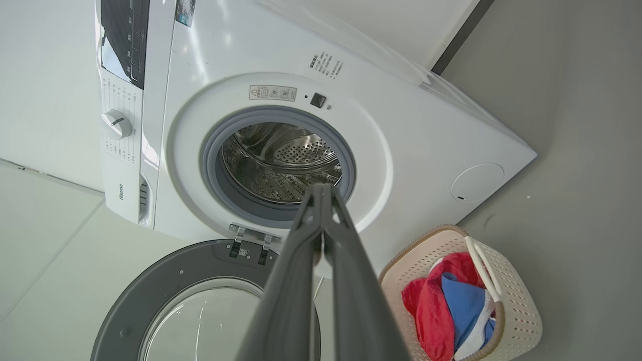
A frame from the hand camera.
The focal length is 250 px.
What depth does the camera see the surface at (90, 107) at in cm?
Approx. 105.8 centimeters

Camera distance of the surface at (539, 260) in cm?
Approx. 45.0 centimeters

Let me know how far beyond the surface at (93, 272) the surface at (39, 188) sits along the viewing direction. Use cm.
Approx. 16.6 centimeters

